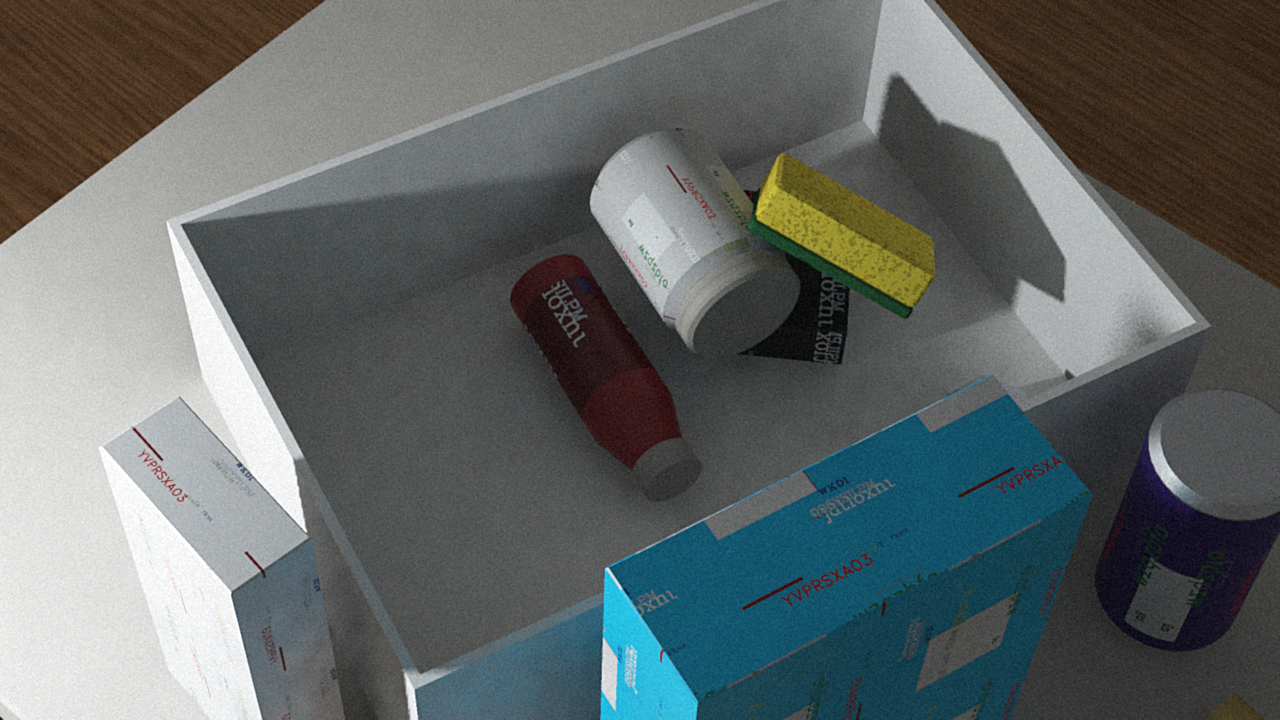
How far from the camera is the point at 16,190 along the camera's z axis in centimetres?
229.0

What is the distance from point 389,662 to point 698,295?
9.24 inches

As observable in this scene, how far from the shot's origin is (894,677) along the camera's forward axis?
79.1 centimetres

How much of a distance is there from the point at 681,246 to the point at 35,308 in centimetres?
33.1

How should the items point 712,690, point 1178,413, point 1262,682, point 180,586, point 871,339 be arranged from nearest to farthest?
point 712,690 < point 180,586 < point 1178,413 < point 1262,682 < point 871,339

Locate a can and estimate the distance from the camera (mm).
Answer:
[1193,521], 896 mm

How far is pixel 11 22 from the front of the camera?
243.2cm

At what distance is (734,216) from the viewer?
1003 millimetres

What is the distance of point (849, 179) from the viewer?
3.737 ft

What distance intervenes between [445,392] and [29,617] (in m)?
0.220

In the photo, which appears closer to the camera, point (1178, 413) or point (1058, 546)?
point (1058, 546)

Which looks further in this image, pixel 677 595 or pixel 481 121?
pixel 481 121

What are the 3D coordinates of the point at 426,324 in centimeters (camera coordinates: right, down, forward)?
(-10.6, -1.8, 107.6)

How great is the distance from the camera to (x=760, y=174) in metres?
1.139

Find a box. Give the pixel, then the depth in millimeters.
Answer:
(223,573), 787 millimeters

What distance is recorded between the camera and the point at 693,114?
108.5cm

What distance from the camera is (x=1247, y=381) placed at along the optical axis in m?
1.073

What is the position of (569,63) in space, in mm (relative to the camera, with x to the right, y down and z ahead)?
(-39, -162, 1186)

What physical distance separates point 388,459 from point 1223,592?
386 millimetres
